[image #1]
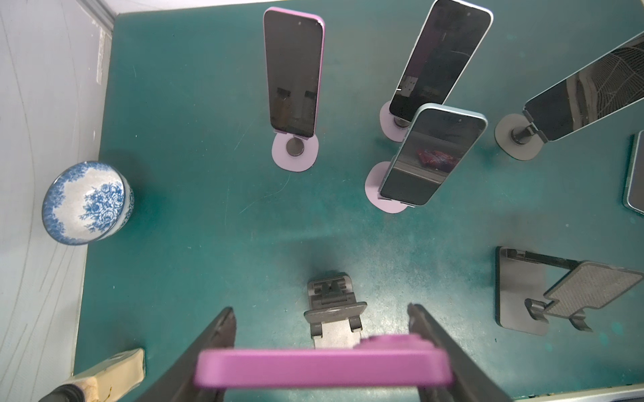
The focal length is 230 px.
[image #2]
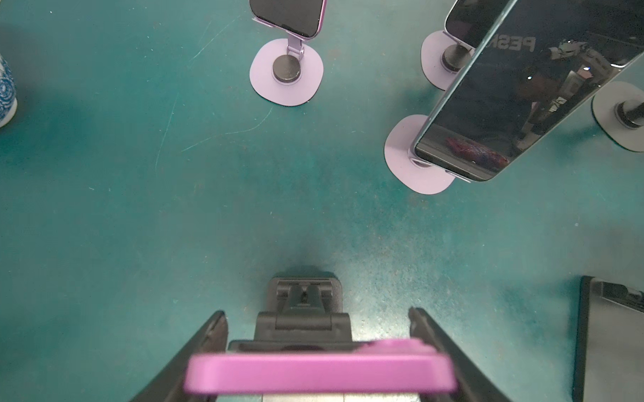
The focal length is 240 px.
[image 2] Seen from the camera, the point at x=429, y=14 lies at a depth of 29.9 centimetres.
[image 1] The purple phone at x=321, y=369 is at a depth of 5.8 centimetres.
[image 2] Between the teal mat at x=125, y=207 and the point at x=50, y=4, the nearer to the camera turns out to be the teal mat at x=125, y=207.
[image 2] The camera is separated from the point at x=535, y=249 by 25.2 centimetres.
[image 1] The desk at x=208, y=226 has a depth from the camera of 37.5 centimetres.
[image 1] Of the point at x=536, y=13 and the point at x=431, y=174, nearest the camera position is the point at x=431, y=174.
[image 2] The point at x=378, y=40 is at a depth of 28.7 centimetres.
